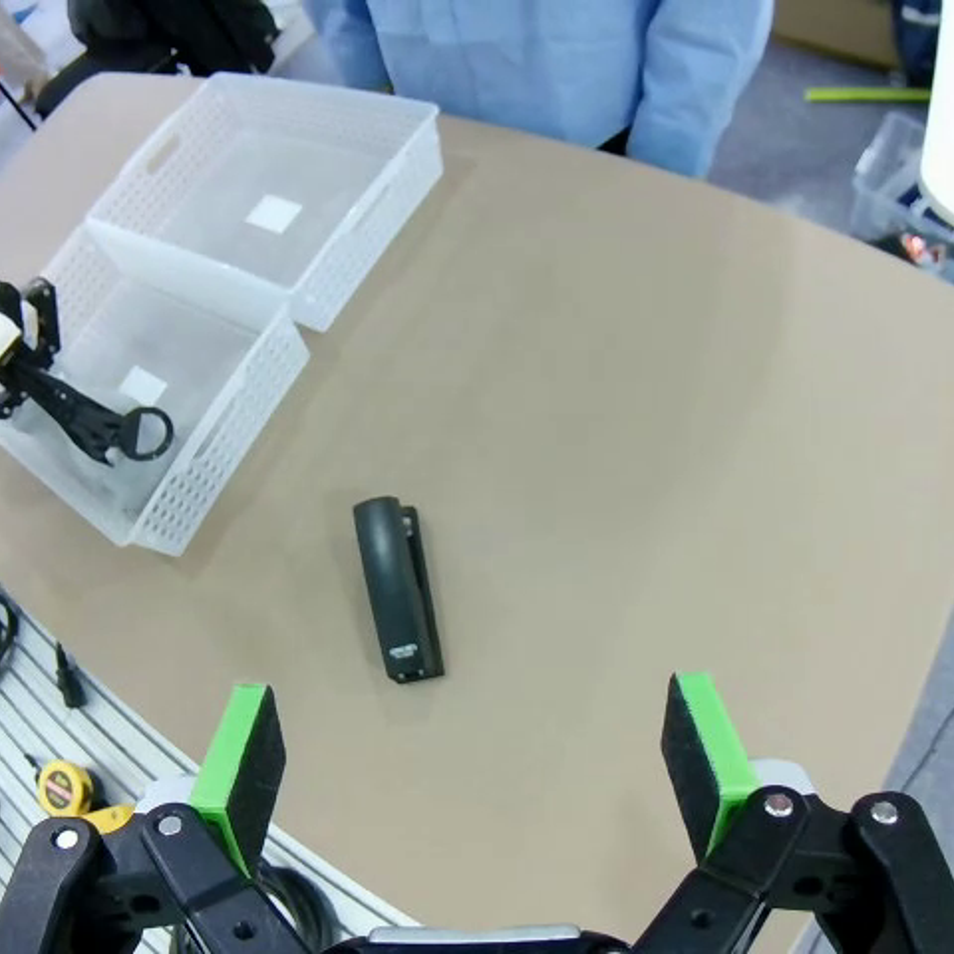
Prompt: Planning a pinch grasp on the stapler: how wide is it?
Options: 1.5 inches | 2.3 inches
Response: 1.5 inches

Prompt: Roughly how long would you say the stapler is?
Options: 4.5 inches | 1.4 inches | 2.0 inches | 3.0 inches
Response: 4.5 inches

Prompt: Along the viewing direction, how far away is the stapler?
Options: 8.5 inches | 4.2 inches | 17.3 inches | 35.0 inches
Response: 17.3 inches

